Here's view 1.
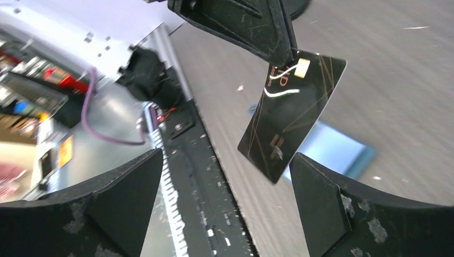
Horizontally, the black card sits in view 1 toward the right.
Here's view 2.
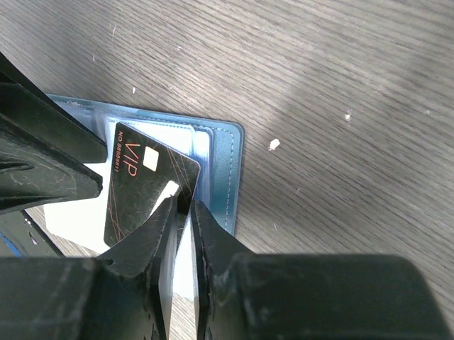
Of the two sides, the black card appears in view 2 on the left.
